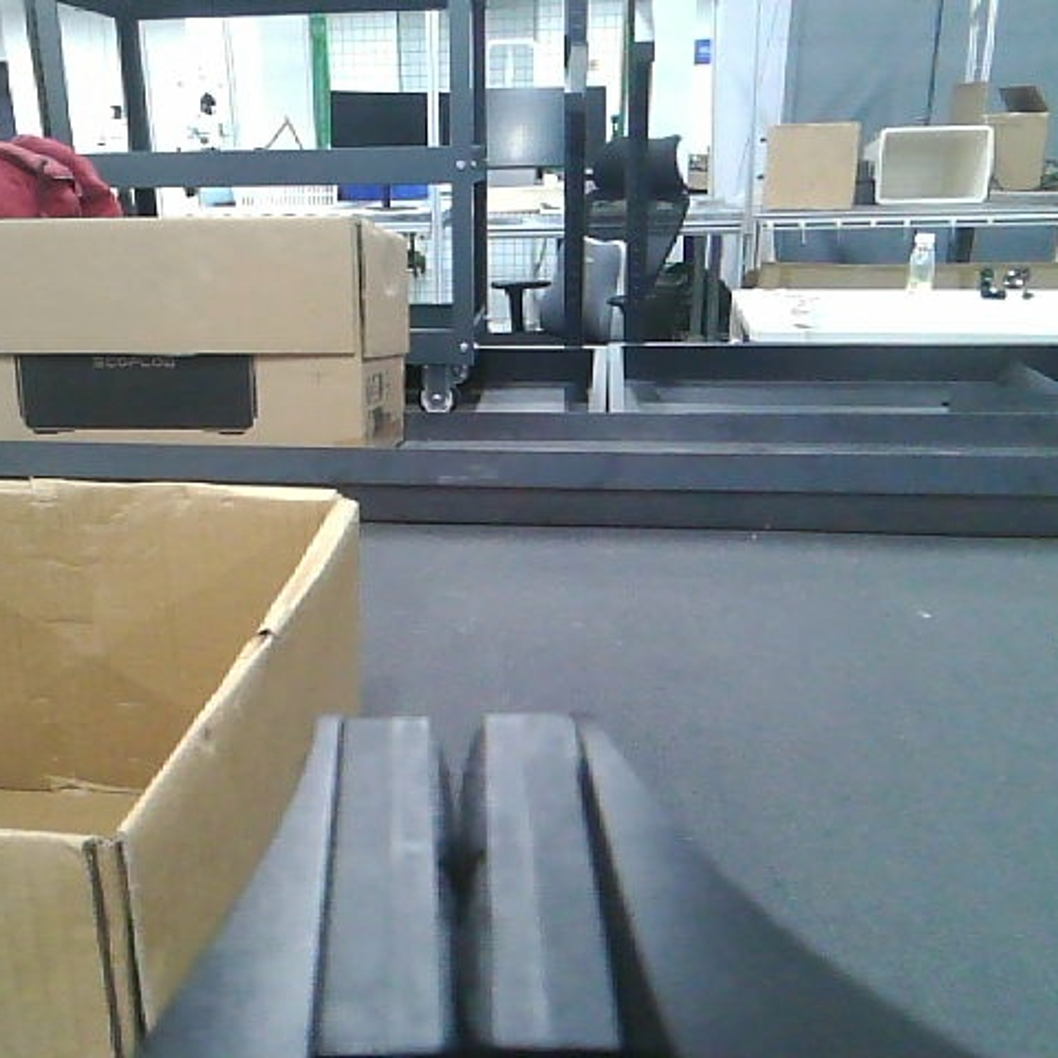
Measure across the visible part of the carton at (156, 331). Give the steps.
Physical size ≈ 22.5 cm
Edges: (156, 219), (156, 441)
Apparent size = 441 − 219 = 222 px
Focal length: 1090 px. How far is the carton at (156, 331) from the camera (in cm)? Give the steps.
Distance from the camera = focal length × physical size ÷ apparent size = 1090 × 22.5 ÷ 222 = 110.5 cm
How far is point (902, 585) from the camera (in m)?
0.909
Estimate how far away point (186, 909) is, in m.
0.349
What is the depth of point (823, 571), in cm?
93.9
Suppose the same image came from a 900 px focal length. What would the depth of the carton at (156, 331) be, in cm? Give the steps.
Distance from the camera = focal length × physical size ÷ apparent size = 900 × 22.5 ÷ 222 = 91.2 cm
